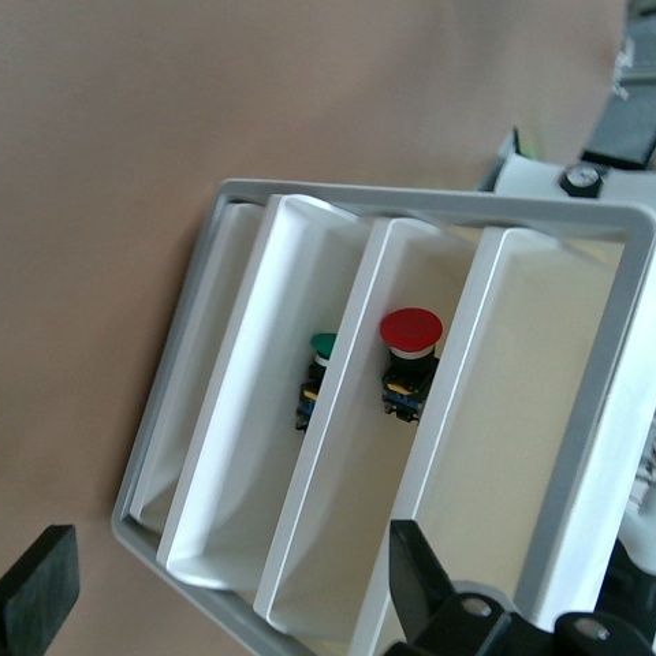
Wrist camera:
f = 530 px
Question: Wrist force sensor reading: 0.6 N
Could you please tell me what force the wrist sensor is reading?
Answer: It reads 0.6 N.

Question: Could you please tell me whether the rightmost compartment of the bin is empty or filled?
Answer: The rightmost compartment looks empty.

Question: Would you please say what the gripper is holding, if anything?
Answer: The gripper doesn't appear to be holding anything.

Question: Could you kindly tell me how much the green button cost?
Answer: Can't tell from the photo.

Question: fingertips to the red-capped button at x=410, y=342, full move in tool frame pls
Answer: To get to the red-capped button at x=410, y=342: 10cm to the right, 4cm up and 17cm forward.

